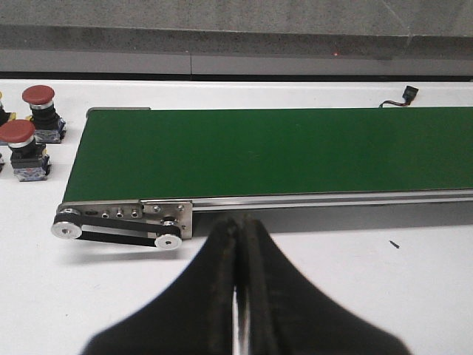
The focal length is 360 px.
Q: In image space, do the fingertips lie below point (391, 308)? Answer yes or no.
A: no
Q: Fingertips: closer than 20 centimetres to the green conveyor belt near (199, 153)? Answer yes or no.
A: no
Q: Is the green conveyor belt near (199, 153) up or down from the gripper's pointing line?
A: down
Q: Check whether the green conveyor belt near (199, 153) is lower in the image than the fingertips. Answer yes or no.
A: no
